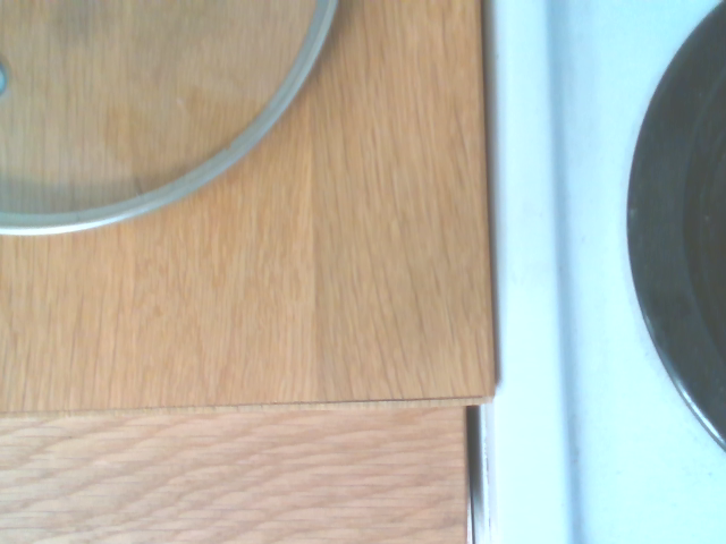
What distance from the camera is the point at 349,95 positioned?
0.814 feet

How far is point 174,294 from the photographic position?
248 millimetres

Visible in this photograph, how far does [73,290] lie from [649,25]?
229 mm

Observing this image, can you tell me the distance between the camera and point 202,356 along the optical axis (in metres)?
0.246

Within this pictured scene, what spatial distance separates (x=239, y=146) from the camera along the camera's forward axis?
0.249 meters

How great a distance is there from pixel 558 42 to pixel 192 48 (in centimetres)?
13.4

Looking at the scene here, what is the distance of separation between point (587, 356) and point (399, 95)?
0.115 metres

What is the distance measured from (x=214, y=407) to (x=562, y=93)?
0.553ft

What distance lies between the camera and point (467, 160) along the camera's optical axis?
9.70 inches

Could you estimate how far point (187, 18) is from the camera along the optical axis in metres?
0.256

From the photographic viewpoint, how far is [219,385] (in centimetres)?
24.5

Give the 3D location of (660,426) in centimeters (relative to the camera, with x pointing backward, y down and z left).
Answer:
(-24.6, 5.7, -10.5)

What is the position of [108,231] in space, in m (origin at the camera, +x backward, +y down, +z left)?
(-0.251, -0.012, 0.093)

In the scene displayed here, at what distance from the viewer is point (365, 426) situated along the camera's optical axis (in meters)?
0.250

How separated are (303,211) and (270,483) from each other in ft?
0.326

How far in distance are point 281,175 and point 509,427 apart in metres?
0.122

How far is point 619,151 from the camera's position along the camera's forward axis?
0.251m

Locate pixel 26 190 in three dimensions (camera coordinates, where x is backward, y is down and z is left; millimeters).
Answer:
(-256, -27, 124)
